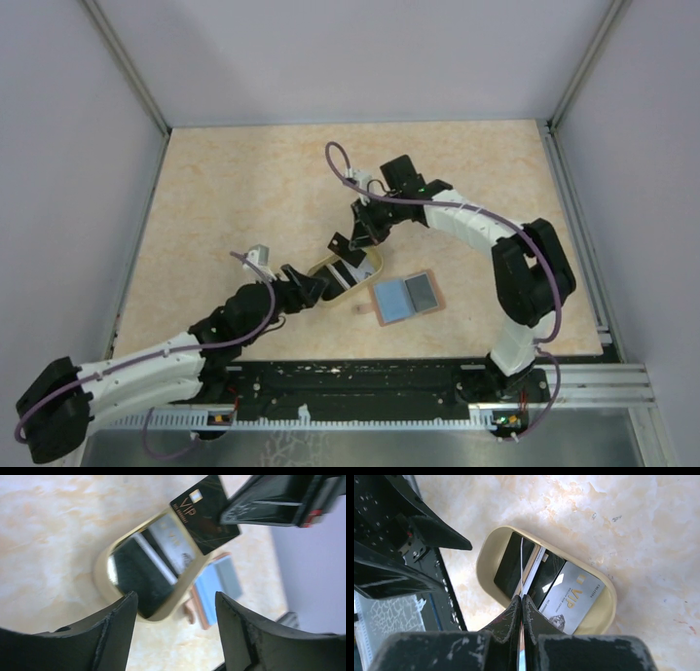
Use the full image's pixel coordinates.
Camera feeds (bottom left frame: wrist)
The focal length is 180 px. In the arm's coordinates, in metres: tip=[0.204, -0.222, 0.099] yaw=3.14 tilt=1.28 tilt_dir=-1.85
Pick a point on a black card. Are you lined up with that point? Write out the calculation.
Black card: pixel (206, 515)
Spot straight below the gripper: (126, 605)
Offset right in the image ≈ 0.040 m
Offset up in the image ≈ 0.094 m
Image right, in the arm's axes = (cos(yaw), sin(yaw)) = (cos(3.14), sin(3.14)) = (-1.000, 0.002)
Image up, in the arm's axes = (-sin(yaw), cos(yaw)) = (-0.002, -1.000)
Move = offset right · image right + offset up · image up = 0.040 · (-1.000, 0.002) + 0.094 · (-0.002, -1.000) = (-0.040, -0.094) m
New position = tip + move = (0.204, -0.222) + (-0.040, -0.094) = (0.164, -0.316) m
Distance to move = √((-0.040)² + (-0.094)²) = 0.102 m
Lined up (within 0.02 m)? 0.102 ≥ 0.02, so no
